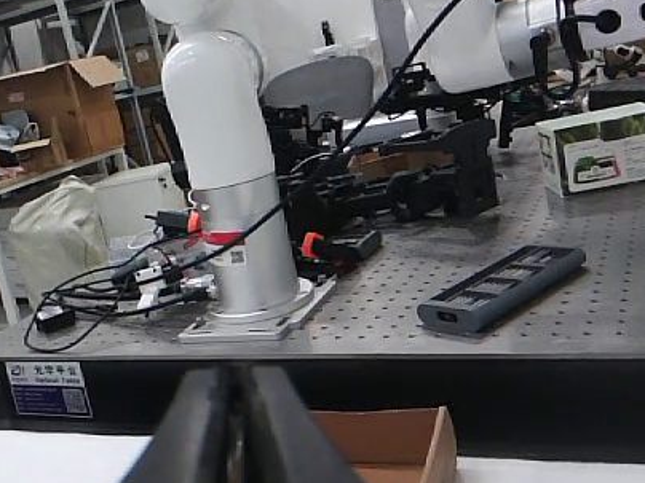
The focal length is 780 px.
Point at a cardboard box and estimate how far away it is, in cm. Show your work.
Location: (66, 96)
Edges: (33, 70), (55, 166)
Span in pixels = sqrt((55 - 33)^2 + (166 - 70)^2) = 98 px
Physical span ≈ 53.8 cm
Depth = focal length * physical span / span in pixels = 780 * 53.8 / 98 = 428.2 cm
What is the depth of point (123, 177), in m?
4.100
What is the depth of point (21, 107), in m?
4.359
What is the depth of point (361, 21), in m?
5.260
